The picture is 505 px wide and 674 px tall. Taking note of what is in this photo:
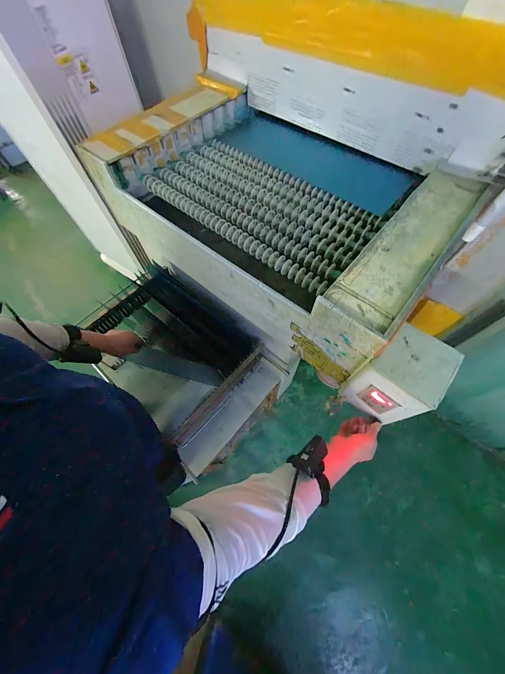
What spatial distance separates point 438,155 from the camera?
66.0 centimetres

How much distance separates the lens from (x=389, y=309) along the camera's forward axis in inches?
18.28

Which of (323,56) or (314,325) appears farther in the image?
(323,56)

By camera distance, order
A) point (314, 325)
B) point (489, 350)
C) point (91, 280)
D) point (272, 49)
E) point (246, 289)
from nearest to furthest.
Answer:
point (314, 325)
point (246, 289)
point (272, 49)
point (489, 350)
point (91, 280)

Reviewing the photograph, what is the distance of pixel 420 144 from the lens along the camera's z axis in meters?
0.67

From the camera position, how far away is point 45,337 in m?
0.46

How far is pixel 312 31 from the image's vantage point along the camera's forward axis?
665 millimetres

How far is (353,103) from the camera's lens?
71.6 cm

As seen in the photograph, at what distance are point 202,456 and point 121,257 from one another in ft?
5.50

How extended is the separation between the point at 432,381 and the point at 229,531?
41.2 cm

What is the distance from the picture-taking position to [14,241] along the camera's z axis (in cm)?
202.2

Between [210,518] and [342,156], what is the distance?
99.8cm

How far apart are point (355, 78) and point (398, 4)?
14.0 cm

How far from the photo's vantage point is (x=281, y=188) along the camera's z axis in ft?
2.39

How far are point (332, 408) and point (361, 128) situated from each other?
0.89m

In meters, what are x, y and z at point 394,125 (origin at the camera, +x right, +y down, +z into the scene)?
(0.385, -0.574, 0.681)

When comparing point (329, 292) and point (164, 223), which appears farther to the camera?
point (164, 223)

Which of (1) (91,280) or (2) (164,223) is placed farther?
(1) (91,280)

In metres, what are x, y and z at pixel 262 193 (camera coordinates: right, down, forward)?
(0.028, -0.414, 0.727)

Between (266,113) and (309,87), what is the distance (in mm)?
177

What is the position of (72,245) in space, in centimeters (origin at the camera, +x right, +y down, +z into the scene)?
(-145.1, -73.3, 202.2)

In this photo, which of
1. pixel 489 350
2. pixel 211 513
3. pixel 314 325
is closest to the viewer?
pixel 211 513

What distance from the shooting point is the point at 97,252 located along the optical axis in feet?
6.39
